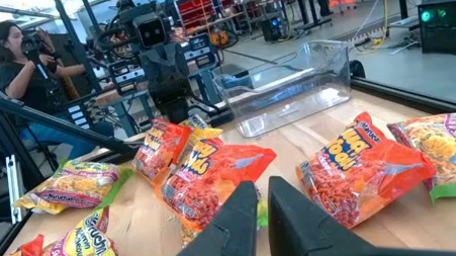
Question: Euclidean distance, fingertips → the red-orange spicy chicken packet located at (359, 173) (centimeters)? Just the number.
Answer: 25.5

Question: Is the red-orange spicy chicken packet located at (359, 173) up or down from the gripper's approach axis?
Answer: down

